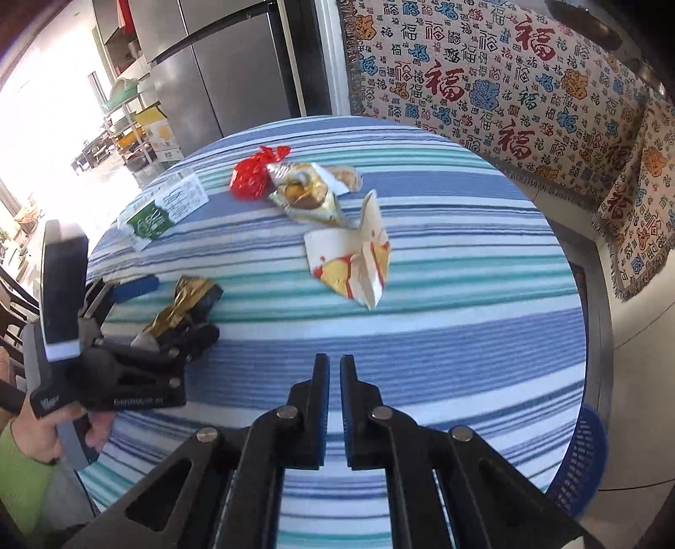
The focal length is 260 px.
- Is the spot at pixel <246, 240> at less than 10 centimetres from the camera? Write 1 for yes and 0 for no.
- 0
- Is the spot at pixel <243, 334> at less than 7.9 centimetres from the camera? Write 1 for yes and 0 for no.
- 0
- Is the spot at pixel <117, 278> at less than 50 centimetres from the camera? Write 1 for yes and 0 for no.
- 1
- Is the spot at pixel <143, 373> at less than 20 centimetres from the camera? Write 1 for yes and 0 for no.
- 1
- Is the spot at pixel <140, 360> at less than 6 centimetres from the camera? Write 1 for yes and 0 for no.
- 0
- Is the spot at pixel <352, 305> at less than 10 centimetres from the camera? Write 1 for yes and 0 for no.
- 0
